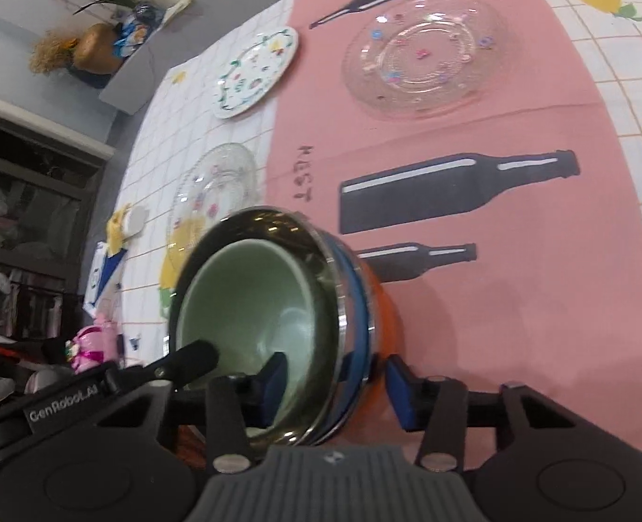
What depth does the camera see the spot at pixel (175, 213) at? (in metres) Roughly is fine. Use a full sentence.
The depth of the spot at pixel (175, 213) is 0.42 metres.

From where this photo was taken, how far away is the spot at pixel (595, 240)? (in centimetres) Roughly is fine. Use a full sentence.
The camera is separated from the spot at pixel (595, 240) by 16 centimetres.

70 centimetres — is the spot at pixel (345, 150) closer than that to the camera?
Yes.

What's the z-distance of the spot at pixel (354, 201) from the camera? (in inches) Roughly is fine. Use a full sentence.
The spot at pixel (354, 201) has a depth from the camera of 10 inches.

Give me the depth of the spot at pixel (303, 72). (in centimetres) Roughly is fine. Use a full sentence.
From the viewpoint of this photo, the spot at pixel (303, 72) is 35 centimetres away.

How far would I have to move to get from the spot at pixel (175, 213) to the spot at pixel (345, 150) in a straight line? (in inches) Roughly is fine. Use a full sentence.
The 3D distance between the spot at pixel (175, 213) and the spot at pixel (345, 150) comes to 10 inches.

